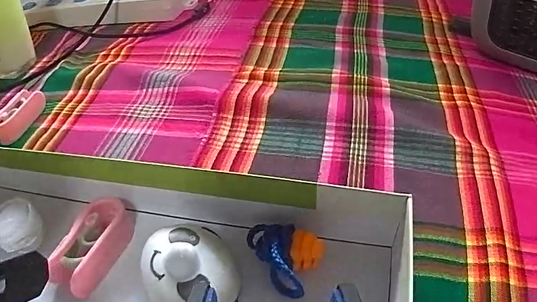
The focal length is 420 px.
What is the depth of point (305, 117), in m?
0.244
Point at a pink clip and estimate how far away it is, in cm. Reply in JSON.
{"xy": [101, 234], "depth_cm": 17.8}
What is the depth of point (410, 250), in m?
0.139
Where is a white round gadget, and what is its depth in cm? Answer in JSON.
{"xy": [176, 256], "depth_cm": 15.5}
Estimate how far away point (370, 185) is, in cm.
20.9
